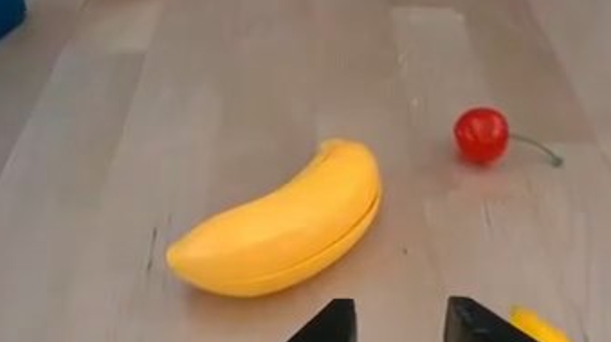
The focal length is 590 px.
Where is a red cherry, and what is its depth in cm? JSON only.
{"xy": [482, 126], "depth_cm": 26.3}
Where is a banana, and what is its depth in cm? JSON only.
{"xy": [273, 240], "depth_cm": 20.4}
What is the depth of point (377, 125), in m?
0.292
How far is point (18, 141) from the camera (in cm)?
27.1
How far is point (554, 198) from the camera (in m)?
0.264
